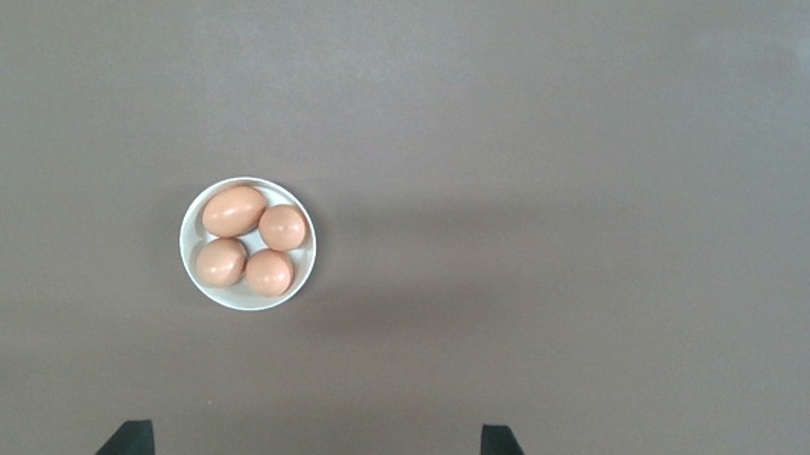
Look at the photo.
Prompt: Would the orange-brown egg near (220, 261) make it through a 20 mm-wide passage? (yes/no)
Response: No.

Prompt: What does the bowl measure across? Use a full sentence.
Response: The true width of the bowl is 120 mm.

